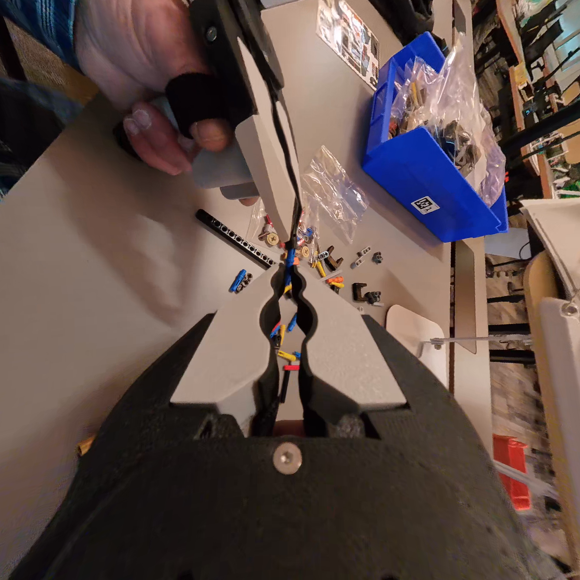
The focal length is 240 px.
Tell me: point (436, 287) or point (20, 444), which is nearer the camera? point (20, 444)
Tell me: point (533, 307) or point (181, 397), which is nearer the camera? point (181, 397)
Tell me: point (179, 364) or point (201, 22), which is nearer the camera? point (179, 364)
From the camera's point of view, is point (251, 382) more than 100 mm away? no
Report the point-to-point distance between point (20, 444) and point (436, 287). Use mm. 549
